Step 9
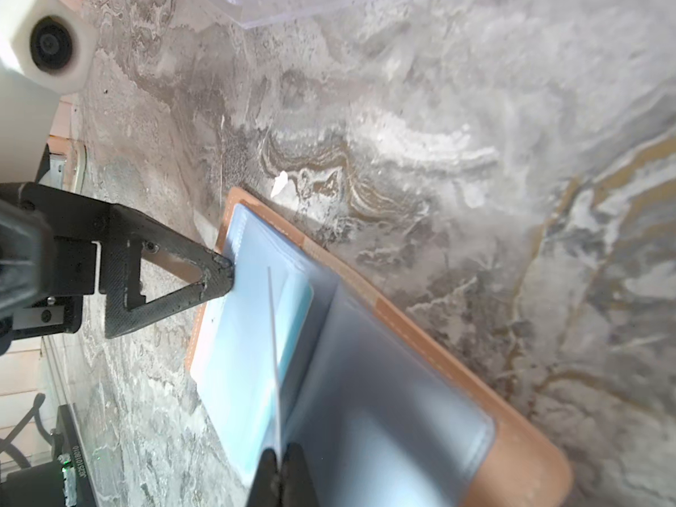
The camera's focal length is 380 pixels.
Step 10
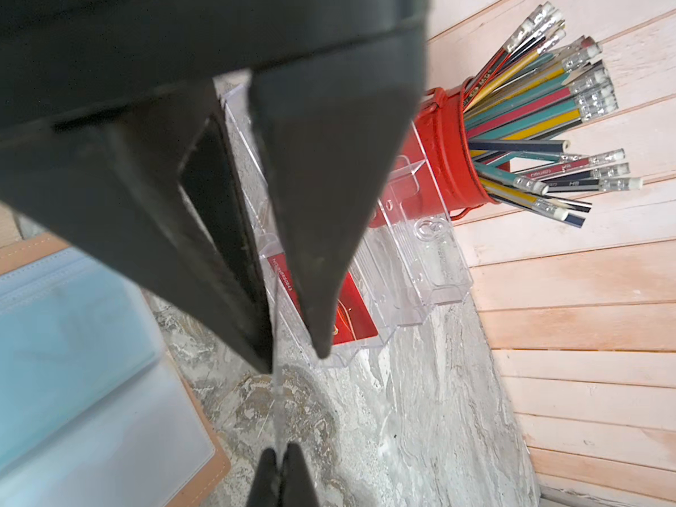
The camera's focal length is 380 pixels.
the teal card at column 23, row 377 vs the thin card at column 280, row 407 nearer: teal card
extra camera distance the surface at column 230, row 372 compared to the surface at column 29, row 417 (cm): 9.5
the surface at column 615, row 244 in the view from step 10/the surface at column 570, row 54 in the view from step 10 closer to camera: surface at column 570, row 54 in the view from step 10
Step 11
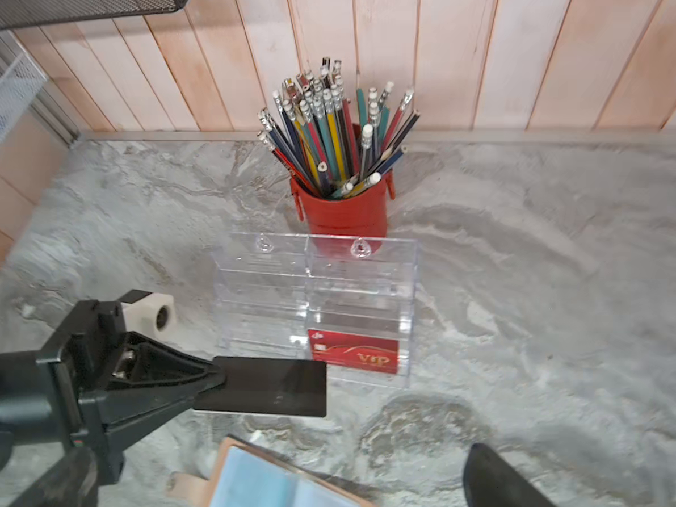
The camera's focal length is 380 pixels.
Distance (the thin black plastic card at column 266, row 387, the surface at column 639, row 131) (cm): 52.0
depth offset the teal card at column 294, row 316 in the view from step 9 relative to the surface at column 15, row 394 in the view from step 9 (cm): -45.1
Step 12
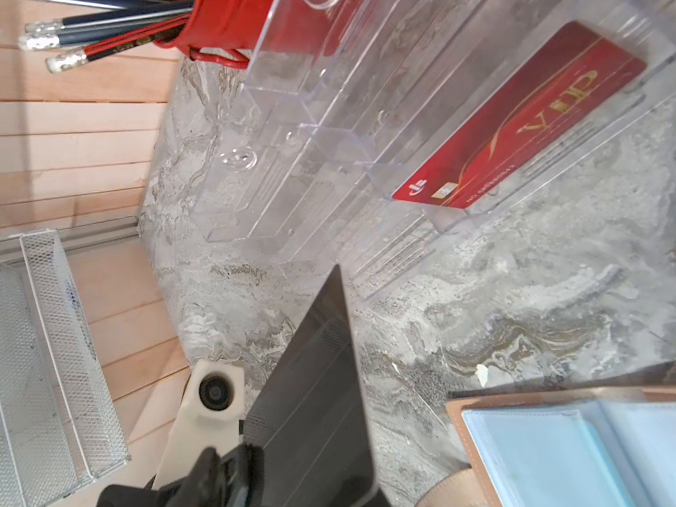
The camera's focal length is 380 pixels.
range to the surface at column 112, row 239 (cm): 64.1
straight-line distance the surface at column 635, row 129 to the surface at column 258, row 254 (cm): 28.7
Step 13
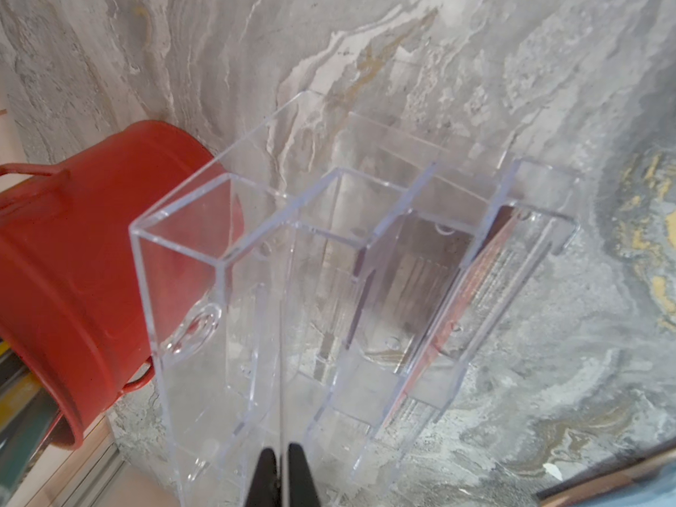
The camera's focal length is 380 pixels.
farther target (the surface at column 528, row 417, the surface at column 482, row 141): surface at column 528, row 417
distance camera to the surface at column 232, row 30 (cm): 14.7
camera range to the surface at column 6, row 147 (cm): 25.9
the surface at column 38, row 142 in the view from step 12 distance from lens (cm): 42.6
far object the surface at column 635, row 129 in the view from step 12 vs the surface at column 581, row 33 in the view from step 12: surface at column 635, row 129 in the view from step 12
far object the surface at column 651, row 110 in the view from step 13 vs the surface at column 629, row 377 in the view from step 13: surface at column 629, row 377 in the view from step 13
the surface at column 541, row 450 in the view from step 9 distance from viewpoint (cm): 8.4
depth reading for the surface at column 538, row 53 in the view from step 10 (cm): 28.6
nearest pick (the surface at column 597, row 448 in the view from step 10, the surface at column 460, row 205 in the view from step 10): surface at column 460, row 205 in the view from step 10
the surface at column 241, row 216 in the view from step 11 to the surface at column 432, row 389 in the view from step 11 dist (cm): 30.5
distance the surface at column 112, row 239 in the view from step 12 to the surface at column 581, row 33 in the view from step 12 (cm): 70.6
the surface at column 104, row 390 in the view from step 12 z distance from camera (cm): 46.8
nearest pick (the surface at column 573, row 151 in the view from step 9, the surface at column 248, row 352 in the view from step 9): surface at column 573, row 151 in the view from step 9
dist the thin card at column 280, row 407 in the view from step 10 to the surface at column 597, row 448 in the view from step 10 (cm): 57.8
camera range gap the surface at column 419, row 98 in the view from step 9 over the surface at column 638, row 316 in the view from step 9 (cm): 3.3
